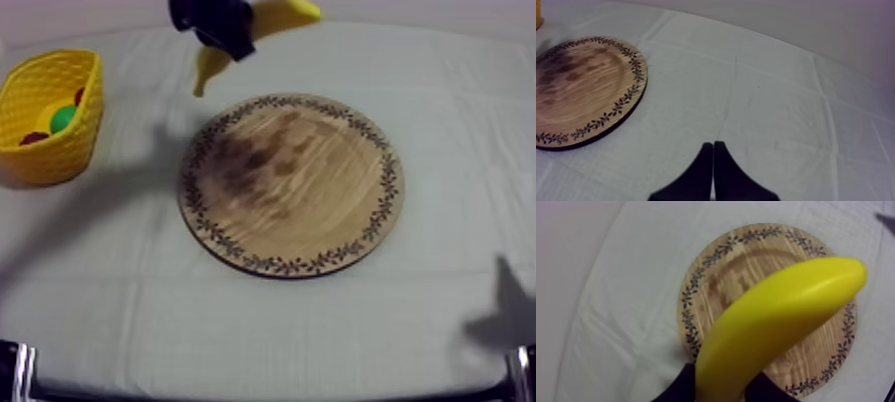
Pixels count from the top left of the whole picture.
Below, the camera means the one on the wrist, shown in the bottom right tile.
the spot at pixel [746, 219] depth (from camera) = 32 cm.
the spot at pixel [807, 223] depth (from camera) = 30 cm.
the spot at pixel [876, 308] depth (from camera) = 27 cm.
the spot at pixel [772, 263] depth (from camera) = 30 cm.
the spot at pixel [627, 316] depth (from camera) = 36 cm.
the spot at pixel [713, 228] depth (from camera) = 33 cm.
